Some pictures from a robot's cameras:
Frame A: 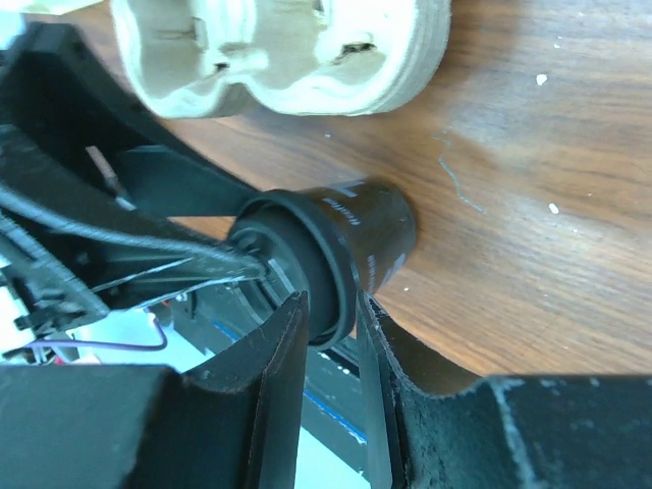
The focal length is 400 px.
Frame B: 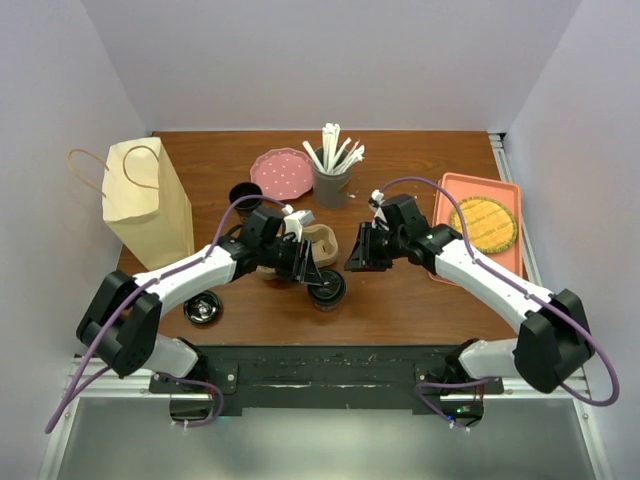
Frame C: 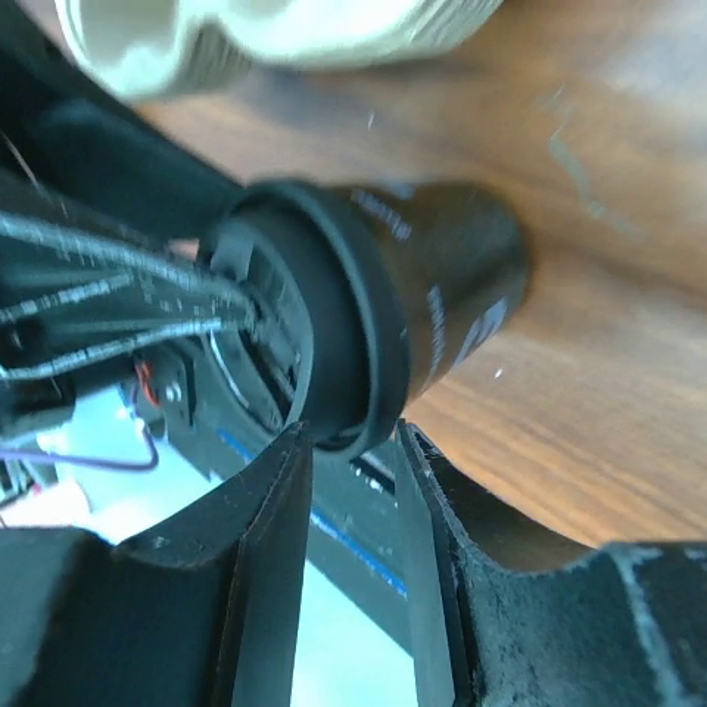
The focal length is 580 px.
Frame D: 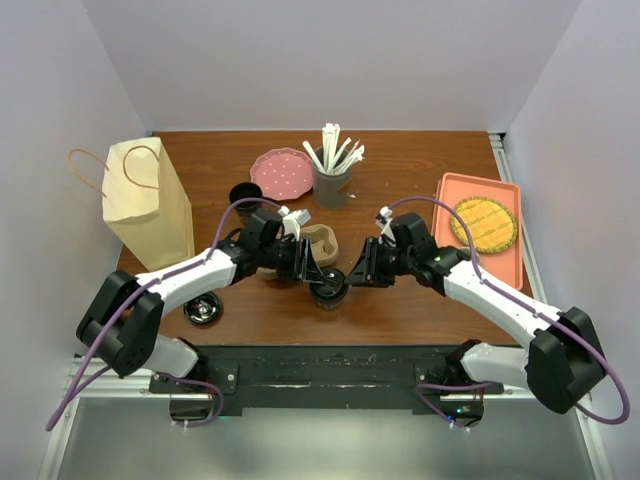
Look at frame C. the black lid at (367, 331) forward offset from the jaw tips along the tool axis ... 1.7 cm
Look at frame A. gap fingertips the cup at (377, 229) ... 7.7 cm
